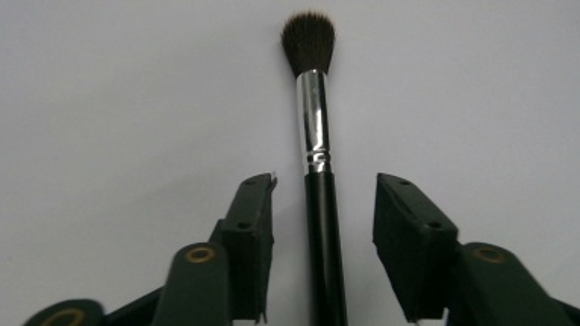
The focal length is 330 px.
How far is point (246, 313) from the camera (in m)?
0.07
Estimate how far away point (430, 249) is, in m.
0.07
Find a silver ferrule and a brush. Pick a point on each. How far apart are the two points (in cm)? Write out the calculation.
Silver ferrule: at (312, 79), depth ≈ 13.5 cm
Brush: at (308, 35), depth ≈ 14.8 cm
Difference in the image plane ≈ 2.4 cm
Depth difference = 14.8 - 13.5 = 1.3 cm
Distance = sqrt(difference in the image plane^2 + depth difference^2) = sqrt(2.4^2 + 1.3^2) = 2.7 cm
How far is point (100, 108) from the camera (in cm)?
14.5
